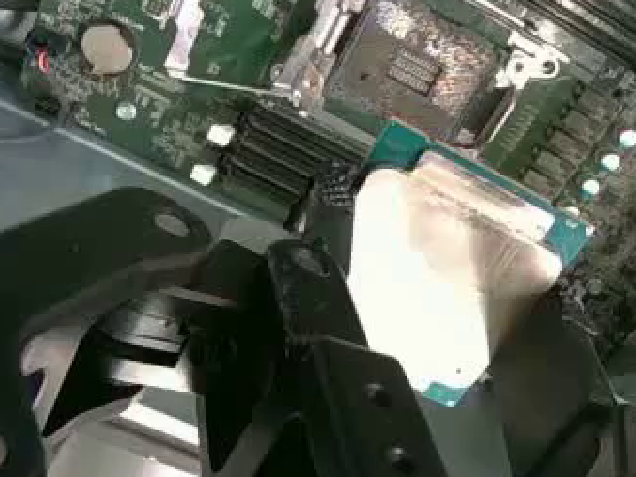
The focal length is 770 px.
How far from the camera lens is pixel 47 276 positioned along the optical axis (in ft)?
0.281

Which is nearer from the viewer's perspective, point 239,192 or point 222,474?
point 222,474

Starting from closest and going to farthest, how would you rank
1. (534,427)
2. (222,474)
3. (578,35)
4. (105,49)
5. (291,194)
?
(222,474)
(534,427)
(578,35)
(105,49)
(291,194)

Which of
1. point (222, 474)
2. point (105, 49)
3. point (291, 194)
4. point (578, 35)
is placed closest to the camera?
point (222, 474)

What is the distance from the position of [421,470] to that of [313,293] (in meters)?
0.035

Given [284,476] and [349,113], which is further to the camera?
[349,113]

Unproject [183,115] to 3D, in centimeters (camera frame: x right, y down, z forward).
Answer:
(-5.7, -5.2, 34.1)

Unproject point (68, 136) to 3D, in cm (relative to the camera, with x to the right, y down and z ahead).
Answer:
(-10.5, -4.3, 34.2)

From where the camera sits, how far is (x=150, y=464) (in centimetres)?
41.5

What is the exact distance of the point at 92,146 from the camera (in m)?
0.345

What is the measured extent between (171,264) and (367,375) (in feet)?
0.097

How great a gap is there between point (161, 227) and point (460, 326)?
0.232 feet

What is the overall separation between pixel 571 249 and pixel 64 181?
230mm

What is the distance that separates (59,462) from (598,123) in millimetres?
315

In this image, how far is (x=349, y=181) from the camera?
141 millimetres

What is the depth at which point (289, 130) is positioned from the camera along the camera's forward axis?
33.8 centimetres

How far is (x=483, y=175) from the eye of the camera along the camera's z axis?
0.139 m

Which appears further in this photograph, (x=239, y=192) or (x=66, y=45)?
(x=239, y=192)

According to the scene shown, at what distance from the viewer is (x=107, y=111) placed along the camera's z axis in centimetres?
34.4

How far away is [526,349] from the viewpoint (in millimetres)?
143

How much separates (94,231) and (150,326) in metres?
0.016

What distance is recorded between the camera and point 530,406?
0.439ft

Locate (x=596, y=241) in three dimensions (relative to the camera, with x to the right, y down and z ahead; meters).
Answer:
(0.130, 0.001, 0.350)
